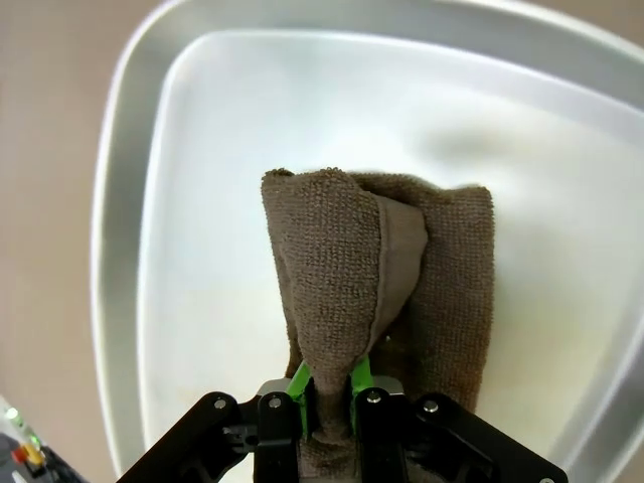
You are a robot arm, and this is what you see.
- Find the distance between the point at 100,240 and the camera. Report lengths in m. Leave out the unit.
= 0.175
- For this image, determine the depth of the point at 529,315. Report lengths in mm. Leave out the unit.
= 138
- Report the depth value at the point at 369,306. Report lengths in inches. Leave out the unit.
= 4.6
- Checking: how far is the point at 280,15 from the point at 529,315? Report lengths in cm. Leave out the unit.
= 16.8
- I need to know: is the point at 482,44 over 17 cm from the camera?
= no
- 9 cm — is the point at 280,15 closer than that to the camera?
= no
